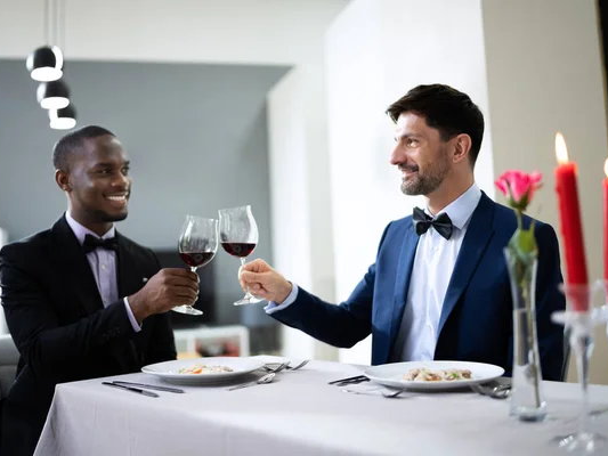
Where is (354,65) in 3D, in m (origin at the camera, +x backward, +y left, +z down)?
(-4.34, -0.32, -1.04)

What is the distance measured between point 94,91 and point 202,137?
4.70 feet

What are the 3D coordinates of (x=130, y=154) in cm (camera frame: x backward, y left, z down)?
(-831, 214, -91)

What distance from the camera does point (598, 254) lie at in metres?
2.93

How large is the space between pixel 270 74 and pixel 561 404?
26.4 feet

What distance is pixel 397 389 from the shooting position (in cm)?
129

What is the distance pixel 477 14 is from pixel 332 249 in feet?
12.2

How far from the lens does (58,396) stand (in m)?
1.51

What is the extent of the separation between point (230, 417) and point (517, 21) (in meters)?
2.39

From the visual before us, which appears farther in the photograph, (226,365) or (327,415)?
(226,365)

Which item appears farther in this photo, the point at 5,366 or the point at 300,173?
the point at 300,173

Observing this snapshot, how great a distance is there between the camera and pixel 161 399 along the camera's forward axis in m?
1.29

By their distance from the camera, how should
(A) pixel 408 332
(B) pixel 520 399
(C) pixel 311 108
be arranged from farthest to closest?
(C) pixel 311 108
(A) pixel 408 332
(B) pixel 520 399

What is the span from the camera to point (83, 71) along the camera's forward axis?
8.25 metres

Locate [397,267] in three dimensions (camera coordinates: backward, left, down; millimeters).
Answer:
(-2030, -280, 118)

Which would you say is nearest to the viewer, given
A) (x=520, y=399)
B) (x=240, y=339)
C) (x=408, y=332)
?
(x=520, y=399)

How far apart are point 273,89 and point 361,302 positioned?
661 centimetres

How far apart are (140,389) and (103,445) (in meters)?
0.13

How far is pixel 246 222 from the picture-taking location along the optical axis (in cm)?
174

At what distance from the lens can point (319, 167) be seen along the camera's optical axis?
6407 mm

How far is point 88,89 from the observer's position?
8.24m

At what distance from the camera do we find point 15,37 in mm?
6175

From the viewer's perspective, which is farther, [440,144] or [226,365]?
[440,144]
